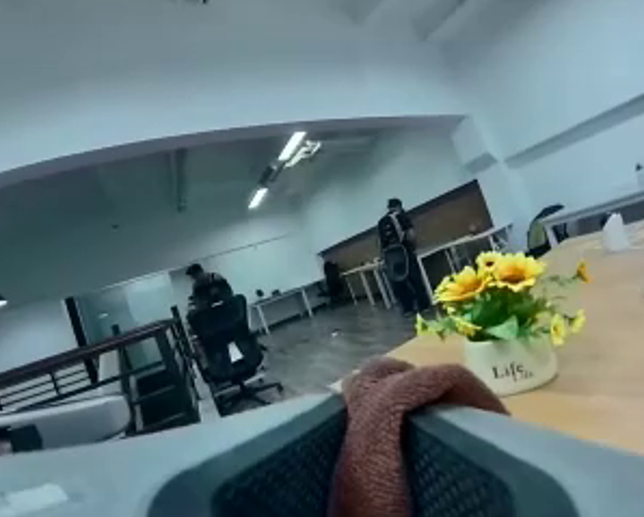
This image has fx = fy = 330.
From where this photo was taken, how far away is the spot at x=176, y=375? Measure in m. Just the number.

1.973

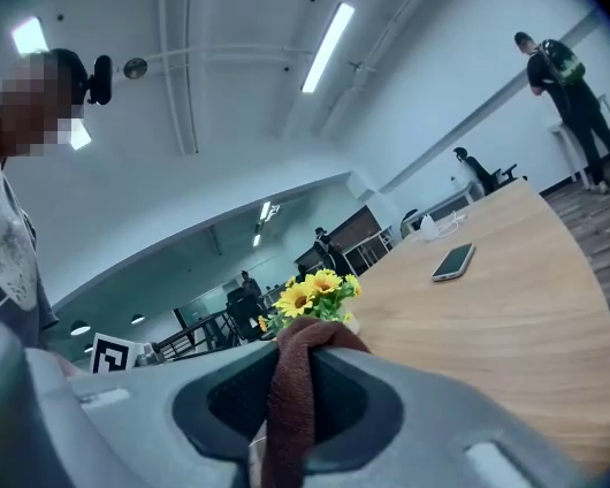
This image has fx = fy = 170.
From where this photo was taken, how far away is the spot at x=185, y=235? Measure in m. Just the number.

2.099

